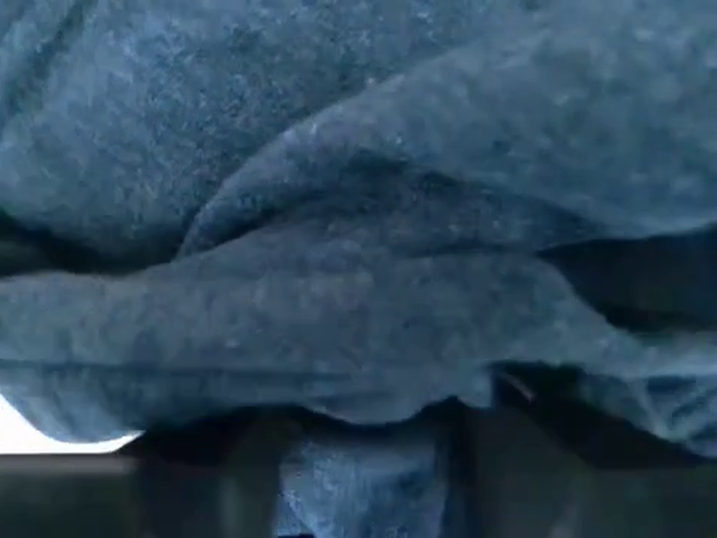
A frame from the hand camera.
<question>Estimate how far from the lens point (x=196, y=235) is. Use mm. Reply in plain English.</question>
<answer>The camera is separated from point (x=196, y=235) by 77mm.</answer>
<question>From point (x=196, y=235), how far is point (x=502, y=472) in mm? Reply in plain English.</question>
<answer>Taking depth into account, point (x=196, y=235) and point (x=502, y=472) are 62mm apart.</answer>
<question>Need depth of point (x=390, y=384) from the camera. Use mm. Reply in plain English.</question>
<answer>The range from the camera to point (x=390, y=384) is 74mm.</answer>
